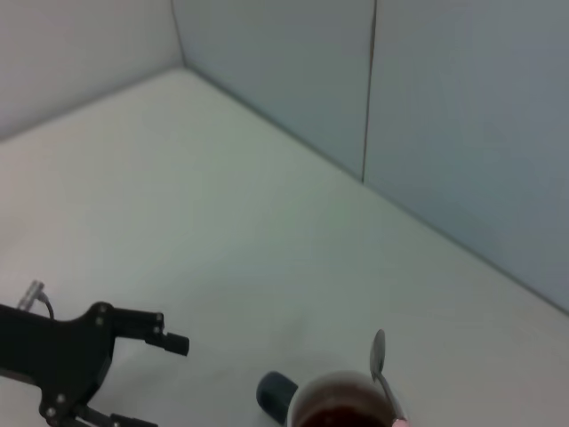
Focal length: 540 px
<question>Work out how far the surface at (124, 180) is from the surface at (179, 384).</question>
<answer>Approximately 29.0 cm.</answer>
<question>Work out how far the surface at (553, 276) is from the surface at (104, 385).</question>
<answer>Approximately 40.8 cm.</answer>
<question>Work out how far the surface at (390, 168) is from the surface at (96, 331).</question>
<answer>Approximately 35.0 cm.</answer>
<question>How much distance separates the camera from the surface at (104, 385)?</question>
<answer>Approximately 47.0 cm.</answer>
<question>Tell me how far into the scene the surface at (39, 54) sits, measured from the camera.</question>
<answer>Approximately 71.5 cm.</answer>
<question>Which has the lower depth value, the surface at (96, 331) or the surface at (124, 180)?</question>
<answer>The surface at (96, 331).</answer>
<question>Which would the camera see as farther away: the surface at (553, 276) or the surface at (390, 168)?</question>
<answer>The surface at (390, 168).</answer>
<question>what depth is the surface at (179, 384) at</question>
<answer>Approximately 46.8 cm.</answer>
